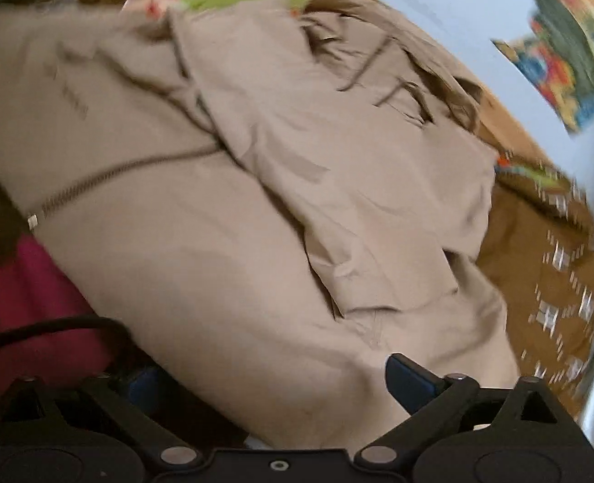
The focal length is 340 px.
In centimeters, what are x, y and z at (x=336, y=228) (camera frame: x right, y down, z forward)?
(2.5, -0.8, 20.9)

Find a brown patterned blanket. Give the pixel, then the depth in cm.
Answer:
(549,252), 32.9 cm

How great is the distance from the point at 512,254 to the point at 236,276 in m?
0.318

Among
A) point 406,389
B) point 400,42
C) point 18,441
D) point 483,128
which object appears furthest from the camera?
point 483,128

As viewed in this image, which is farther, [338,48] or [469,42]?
[469,42]

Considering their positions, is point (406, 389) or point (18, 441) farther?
point (406, 389)

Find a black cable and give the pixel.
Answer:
(24, 334)

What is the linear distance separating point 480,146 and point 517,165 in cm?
11.9

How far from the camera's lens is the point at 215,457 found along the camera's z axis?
0.168 feet

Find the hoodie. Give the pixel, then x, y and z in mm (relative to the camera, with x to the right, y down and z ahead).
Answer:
[229,233], at (-35, -4, 173)

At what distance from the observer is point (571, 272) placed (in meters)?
0.309

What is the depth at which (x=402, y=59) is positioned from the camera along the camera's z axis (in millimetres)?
446

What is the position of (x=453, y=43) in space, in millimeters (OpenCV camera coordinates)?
(304, -389, 526)

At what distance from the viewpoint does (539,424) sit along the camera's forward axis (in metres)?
0.053

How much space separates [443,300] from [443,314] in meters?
0.014

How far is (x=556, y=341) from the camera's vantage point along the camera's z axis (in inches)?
9.81

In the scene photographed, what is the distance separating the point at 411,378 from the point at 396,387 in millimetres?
12

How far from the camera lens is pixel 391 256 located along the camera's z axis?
0.744ft

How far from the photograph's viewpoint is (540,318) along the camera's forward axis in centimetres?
26.6

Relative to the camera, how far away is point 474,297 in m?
0.232
